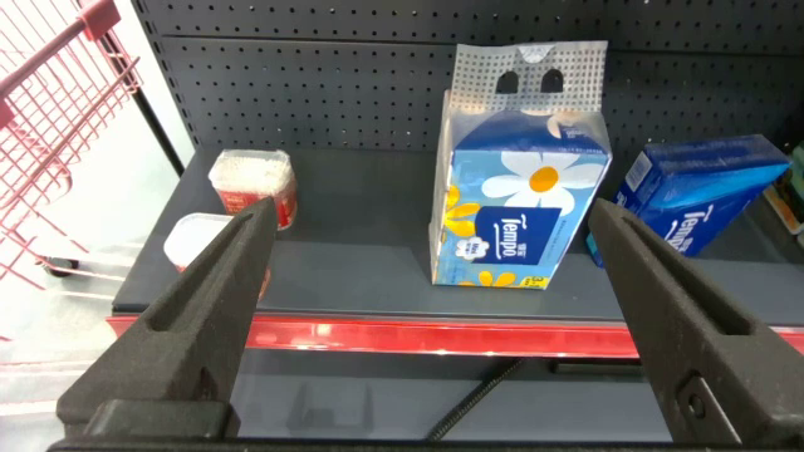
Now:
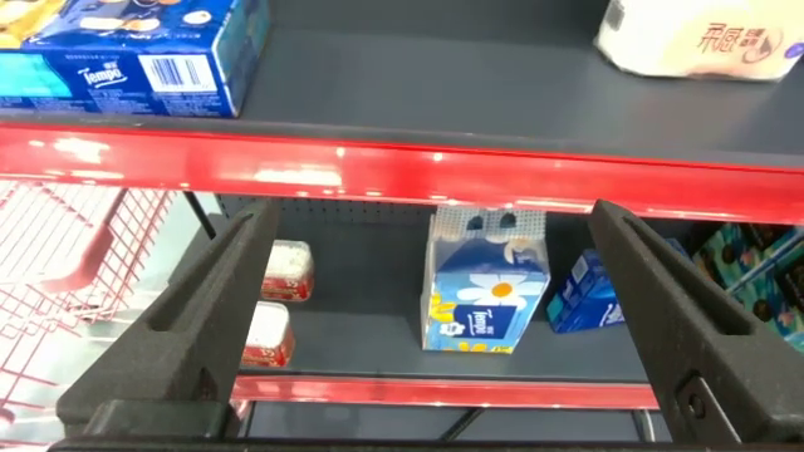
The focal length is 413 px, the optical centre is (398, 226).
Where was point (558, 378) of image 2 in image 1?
[606, 318]
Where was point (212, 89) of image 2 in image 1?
out of view
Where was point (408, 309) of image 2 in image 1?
[415, 240]
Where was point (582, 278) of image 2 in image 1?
[641, 181]
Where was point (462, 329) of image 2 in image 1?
[486, 249]
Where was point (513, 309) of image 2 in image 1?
[555, 214]
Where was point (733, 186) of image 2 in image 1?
out of view
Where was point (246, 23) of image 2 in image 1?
out of view
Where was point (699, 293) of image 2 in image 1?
on the gripper
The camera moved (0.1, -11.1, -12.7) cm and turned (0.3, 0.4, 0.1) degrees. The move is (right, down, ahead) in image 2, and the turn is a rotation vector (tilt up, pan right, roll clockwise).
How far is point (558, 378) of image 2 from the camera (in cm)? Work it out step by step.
In image 1: (606, 318)
Lens distortion: small
Corrected for the turn = (606, 318) rotated by (-0.3, -0.4, -0.1) degrees = (603, 320)
Parallax in y = 320 − 378 = -58 px
Pixels from centre = 320 − 226 = 94 px
Depth = (focal length × move down − pixels from centre × move ahead) / parallax = (413 × (-11.1) − 94 × (-12.7)) / (-58) = (-4584.3 − (-1193.8)) / (-58) = -3390.5 / (-58) = 58.5 cm
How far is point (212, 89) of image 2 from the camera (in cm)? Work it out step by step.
In image 1: out of view, so can't triangulate
Depth by eye ≈ 25.3 cm
